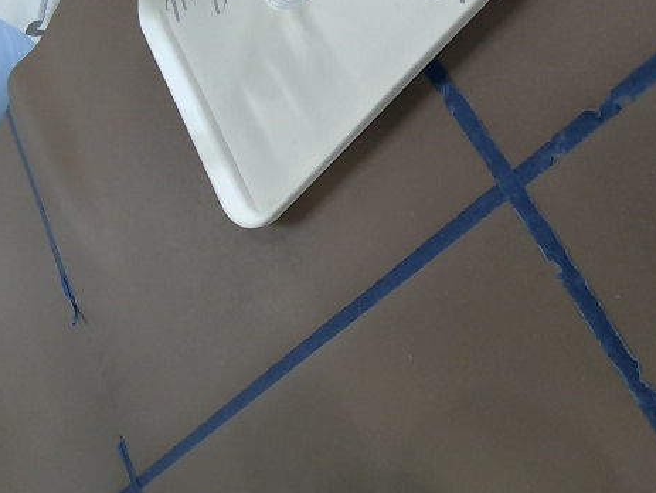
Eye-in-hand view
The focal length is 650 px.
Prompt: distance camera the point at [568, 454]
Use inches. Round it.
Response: It's 11 in away.

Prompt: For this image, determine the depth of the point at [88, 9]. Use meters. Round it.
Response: Around 0.56 m.

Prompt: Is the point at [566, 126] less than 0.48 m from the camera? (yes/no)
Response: Yes.

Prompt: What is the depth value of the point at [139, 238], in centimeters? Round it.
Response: It's roughly 52 cm from the lens.

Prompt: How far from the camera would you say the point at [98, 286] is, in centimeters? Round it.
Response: Maybe 57 cm.

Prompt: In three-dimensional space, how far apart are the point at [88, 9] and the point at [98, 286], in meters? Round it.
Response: They're about 0.23 m apart.

